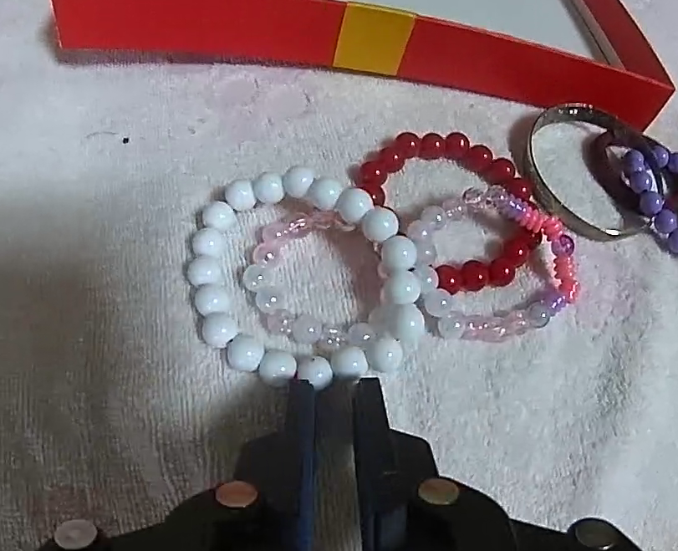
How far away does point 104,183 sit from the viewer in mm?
154

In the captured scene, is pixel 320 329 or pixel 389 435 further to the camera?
pixel 320 329

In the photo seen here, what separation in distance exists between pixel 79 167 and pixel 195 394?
89 mm

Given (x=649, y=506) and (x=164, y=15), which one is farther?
(x=164, y=15)

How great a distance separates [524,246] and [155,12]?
153mm

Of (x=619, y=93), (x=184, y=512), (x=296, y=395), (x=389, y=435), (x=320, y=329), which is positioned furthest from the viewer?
(x=619, y=93)

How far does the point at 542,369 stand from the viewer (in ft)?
0.471

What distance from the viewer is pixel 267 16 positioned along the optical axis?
0.165 m

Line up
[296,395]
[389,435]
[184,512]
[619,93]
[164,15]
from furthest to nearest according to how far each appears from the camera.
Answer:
1. [619,93]
2. [164,15]
3. [296,395]
4. [389,435]
5. [184,512]

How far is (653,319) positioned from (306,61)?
0.160 meters

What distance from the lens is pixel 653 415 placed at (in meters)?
0.141

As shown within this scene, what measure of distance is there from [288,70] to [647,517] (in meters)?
0.203

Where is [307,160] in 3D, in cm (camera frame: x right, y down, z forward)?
(-1.1, -3.8, 16.8)

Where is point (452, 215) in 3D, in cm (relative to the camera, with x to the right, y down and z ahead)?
(3.6, -1.9, 15.8)

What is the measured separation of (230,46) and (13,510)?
0.556ft

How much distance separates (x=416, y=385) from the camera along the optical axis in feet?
0.449

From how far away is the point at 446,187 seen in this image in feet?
0.559

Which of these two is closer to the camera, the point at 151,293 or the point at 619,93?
the point at 151,293

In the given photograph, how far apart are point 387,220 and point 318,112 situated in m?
0.056

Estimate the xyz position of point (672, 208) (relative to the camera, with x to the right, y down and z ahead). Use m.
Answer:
(0.145, -0.028, 0.187)

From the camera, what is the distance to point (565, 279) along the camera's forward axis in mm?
149

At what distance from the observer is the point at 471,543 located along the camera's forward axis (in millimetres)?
66

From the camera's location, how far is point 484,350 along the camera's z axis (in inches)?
5.65
